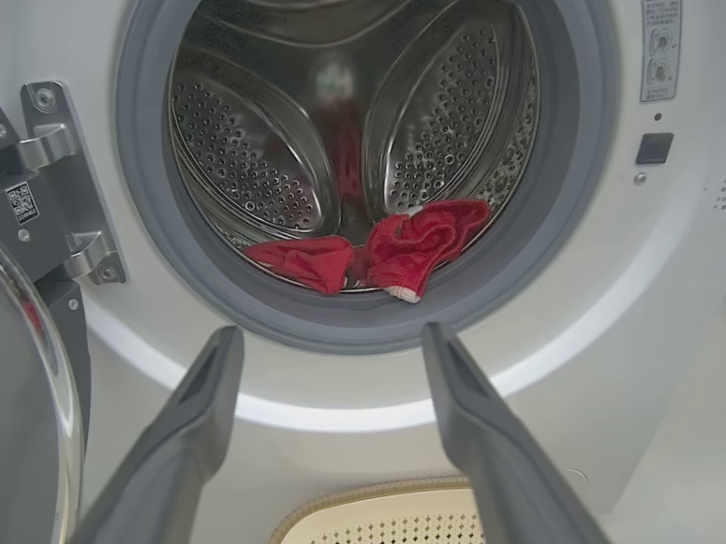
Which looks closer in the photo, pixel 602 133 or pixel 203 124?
pixel 602 133

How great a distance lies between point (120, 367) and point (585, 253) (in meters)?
0.350

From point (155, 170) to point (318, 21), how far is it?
13.26 inches

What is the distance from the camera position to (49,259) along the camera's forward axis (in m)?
0.241

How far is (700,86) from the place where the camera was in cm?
29.0

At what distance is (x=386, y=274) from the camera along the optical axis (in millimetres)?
399

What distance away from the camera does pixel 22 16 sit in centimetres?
21.7

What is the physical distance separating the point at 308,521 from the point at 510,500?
0.403 meters

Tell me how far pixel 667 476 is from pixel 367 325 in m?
0.495

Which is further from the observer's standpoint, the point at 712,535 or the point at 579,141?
the point at 712,535

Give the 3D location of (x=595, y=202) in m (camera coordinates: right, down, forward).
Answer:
(0.159, -0.047, 0.331)

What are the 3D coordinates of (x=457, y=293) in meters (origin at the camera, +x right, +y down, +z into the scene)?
(0.072, 0.018, 0.365)

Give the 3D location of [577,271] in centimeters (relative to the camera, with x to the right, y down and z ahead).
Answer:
(15.8, 0.0, 35.7)

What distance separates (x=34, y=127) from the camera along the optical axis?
24.5 centimetres

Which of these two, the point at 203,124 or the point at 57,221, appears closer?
the point at 57,221

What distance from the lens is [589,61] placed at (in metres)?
0.274

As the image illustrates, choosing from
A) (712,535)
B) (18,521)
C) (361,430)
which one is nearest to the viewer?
(18,521)

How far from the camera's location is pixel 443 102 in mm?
600

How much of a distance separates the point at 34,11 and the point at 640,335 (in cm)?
45.7

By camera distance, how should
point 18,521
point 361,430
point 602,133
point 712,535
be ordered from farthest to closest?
point 712,535, point 361,430, point 602,133, point 18,521

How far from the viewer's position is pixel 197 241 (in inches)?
12.19

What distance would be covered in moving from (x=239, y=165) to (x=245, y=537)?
0.421 m

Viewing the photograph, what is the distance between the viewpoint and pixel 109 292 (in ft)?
1.030
